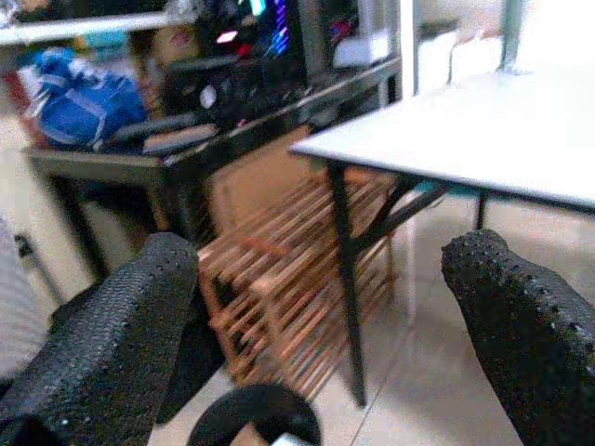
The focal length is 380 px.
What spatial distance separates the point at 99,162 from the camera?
0.866 m

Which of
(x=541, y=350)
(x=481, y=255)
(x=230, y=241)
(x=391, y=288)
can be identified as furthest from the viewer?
(x=391, y=288)

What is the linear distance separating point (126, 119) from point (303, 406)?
83.7 cm

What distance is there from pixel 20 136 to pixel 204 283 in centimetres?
79.6

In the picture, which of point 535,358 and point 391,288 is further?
point 391,288

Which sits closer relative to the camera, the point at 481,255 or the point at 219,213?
the point at 481,255

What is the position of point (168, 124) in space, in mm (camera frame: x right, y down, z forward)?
(-304, -222, 899)

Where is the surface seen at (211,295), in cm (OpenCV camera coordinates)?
(-18.9, 17.2, 84.1)

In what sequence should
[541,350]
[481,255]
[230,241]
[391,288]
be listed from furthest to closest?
[391,288]
[230,241]
[481,255]
[541,350]

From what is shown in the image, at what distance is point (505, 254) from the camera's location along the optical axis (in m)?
0.083

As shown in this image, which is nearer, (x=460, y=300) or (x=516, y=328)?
(x=516, y=328)

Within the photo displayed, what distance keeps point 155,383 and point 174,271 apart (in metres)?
0.022

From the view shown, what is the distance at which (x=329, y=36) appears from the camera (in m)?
1.142

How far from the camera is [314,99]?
1.104 meters

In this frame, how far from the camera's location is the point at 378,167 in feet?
1.692

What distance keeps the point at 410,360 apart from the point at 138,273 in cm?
105.1

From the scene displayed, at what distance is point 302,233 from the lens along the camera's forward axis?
32.73 inches

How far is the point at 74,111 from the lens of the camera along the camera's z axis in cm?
94.8

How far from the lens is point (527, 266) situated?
0.077 meters

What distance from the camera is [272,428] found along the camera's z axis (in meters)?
0.769

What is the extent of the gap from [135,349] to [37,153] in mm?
1197

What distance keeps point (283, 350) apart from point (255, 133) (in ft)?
1.666

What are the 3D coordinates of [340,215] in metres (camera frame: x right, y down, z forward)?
(0.080, -0.005, 0.680)
